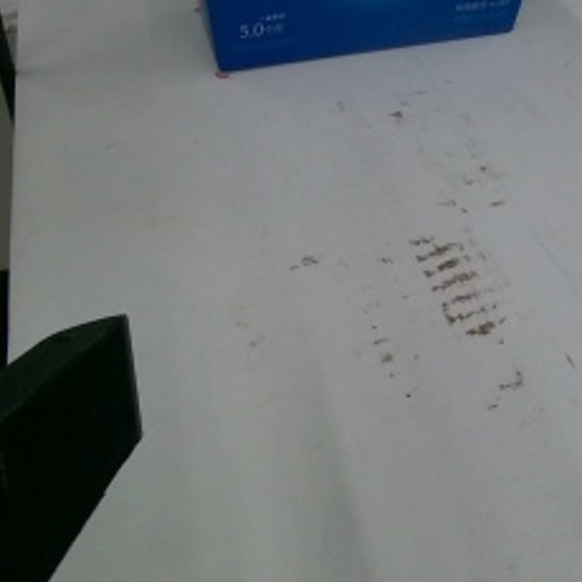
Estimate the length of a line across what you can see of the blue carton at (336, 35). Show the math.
True size: about 20.6 cm
Endpoints: (211, 35), (471, 35)
Size in pixels = 471 - 211 = 260 px
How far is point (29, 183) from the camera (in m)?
0.343
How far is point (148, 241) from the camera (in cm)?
32.0
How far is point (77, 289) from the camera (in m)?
0.301
